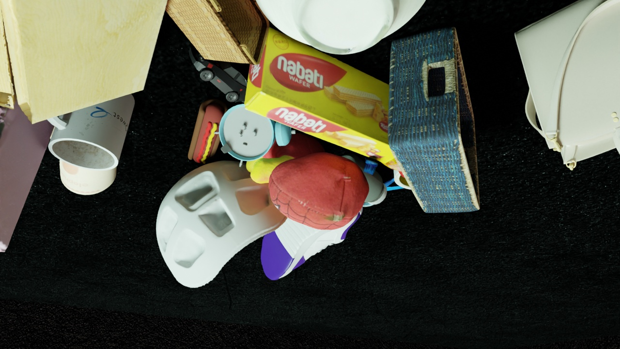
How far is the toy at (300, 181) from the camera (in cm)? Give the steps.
Opposite edges: (247, 163), (346, 224)
Physical span ≈ 15.9 cm
Apparent span = sqrt((346 - 247)^2 + (224 - 163)^2) = 116 px
Focal length ≈ 440 px
Distance = focal length * physical span / apparent span = 440 * 15.9 / 116 = 60.3 cm
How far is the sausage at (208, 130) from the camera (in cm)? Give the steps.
Opposite edges: (215, 99), (200, 163)
Physical span ≈ 9.7 cm
Apparent span = sqrt((215 - 200)^2 + (163 - 99)^2) = 66 px
Distance = focal length * physical span / apparent span = 440 * 9.7 / 66 = 64.7 cm
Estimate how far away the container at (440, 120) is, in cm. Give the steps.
Opposite edges: (425, 32), (436, 212)
Physical span ≈ 21.1 cm
Apparent span = sqrt((436 - 425)^2 + (212 - 32)^2) = 180 px
Distance = focal length * physical span / apparent span = 440 * 21.1 / 180 = 51.6 cm
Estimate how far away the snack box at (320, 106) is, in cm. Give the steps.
Opposite edges: (246, 90), (395, 161)
Physical span ≈ 19.5 cm
Apparent span = sqrt((395 - 246)^2 + (161 - 90)^2) = 165 px
Distance = focal length * physical span / apparent span = 440 * 19.5 / 165 = 52.0 cm
